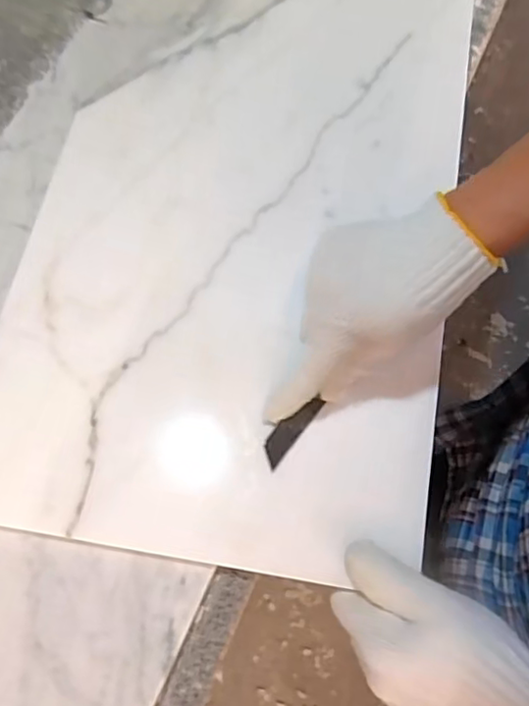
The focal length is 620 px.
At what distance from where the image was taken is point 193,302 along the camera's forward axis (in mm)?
439

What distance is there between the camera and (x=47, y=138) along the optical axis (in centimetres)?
51.5

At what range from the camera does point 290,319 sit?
43.3 centimetres

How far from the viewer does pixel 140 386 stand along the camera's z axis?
414 mm

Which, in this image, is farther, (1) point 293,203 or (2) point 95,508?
(1) point 293,203

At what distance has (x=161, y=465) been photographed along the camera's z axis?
393 millimetres

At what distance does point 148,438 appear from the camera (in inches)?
15.74

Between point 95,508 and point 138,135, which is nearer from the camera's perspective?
point 95,508

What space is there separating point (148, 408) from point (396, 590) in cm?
19.0

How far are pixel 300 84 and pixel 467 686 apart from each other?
1.465 ft

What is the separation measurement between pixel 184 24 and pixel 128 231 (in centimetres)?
22.0

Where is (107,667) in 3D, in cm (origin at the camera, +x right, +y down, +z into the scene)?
(-9.1, 18.3, 35.9)

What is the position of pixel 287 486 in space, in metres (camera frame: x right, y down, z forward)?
(0.014, 0.085, 0.389)

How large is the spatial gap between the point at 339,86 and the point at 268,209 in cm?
13.2

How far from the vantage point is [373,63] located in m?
0.526

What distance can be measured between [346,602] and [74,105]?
44.3 centimetres

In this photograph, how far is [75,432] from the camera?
407mm

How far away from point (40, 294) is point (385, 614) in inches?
12.24

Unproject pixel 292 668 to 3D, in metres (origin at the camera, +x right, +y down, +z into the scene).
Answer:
(0.051, 0.559, 1.080)

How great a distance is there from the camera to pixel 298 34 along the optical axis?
21.15 inches
